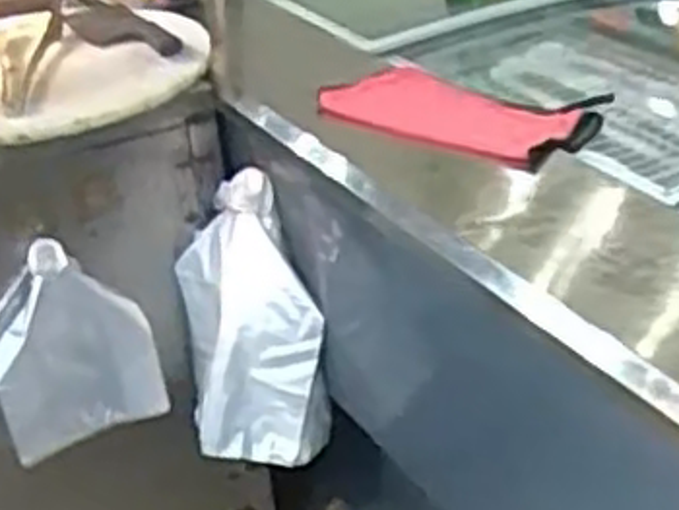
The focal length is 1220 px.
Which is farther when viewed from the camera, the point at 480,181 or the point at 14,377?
the point at 14,377

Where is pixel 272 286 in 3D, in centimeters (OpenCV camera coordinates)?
(-8.1, 3.8, 147.5)

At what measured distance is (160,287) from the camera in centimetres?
161.4

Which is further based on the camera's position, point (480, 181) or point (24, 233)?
point (24, 233)

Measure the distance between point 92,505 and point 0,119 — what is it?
1.682 feet

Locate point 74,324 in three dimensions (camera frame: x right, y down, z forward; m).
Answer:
(-0.321, 0.085, 1.487)

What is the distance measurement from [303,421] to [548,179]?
501 millimetres

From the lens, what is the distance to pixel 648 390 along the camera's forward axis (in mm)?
882

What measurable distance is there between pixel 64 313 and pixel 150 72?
0.31 m

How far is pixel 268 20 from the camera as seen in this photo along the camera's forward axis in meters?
1.82

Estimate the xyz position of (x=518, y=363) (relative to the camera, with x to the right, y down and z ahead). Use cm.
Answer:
(21.0, 12.7, 141.8)

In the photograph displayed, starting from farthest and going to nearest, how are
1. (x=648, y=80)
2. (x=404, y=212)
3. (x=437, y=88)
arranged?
(x=648, y=80), (x=437, y=88), (x=404, y=212)

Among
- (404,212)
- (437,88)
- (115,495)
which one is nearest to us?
(404,212)

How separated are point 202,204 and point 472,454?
467 mm

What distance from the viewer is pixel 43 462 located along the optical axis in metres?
1.53

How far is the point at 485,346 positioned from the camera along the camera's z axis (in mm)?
1428

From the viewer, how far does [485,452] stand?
1.52m

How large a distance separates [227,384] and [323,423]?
0.14m

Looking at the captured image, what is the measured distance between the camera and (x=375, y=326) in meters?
1.51

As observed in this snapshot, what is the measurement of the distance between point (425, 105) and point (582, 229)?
13.81 inches

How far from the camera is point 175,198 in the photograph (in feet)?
5.13

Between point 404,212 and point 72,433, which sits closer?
point 404,212

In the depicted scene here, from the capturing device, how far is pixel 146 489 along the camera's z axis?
1.64 metres
